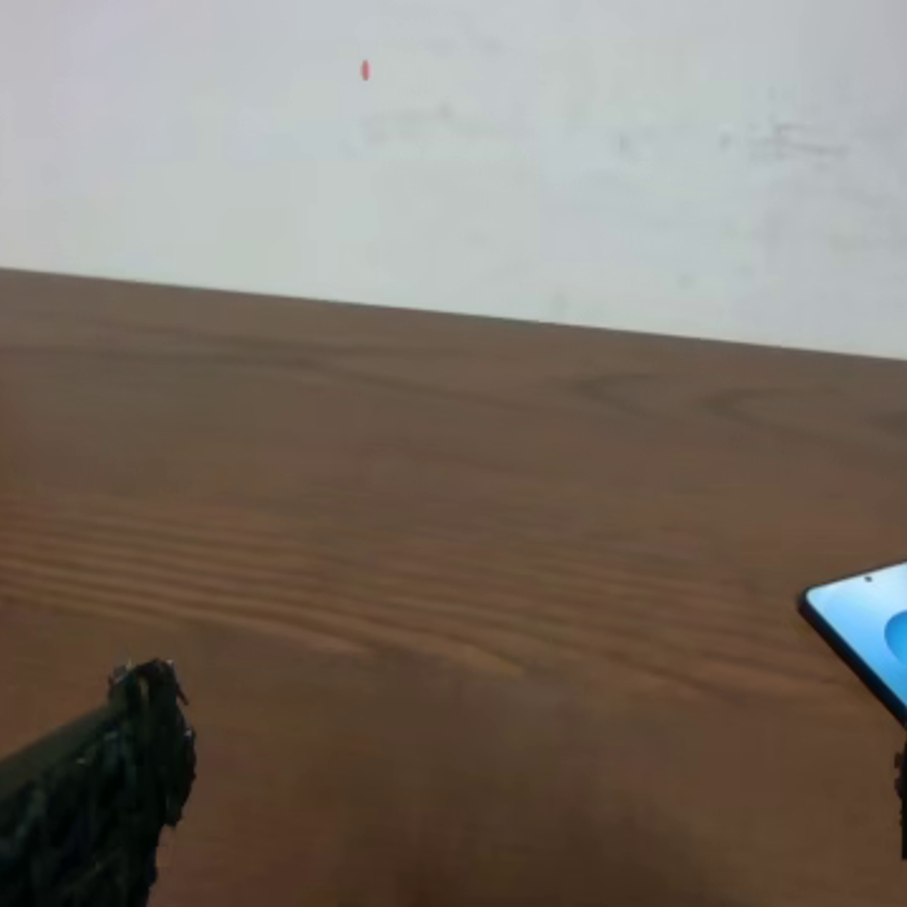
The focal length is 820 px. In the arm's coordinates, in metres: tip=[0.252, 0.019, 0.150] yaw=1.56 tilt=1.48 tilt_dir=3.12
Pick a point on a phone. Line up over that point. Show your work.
Phone: pixel (900, 621)
Spot straight below the gripper: below the image
Offset right in the image ≈ 0.161 m
Offset up in the image ≈ 0.194 m
Image right, in the arm's axes = (cos(yaw), sin(yaw)) = (cos(1.56), sin(1.56)) = (0.011, 1.000)
Image up, in the arm's axes = (-sin(yaw), cos(yaw)) = (-1.000, 0.011)
Move = offset right × image right + offset up × image up = 0.161 × (0.011, 1.000) + 0.194 × (-1.000, 0.011) = (-0.192, 0.163) m
Goal = tip + move = (0.252, 0.019) + (-0.192, 0.163) = (0.060, 0.182) m
Length of the move = √((-0.192)² + 0.163²) = 0.252 m
Lined up to begin with (within 0.02 m)? 0.252 ≥ 0.02, so no
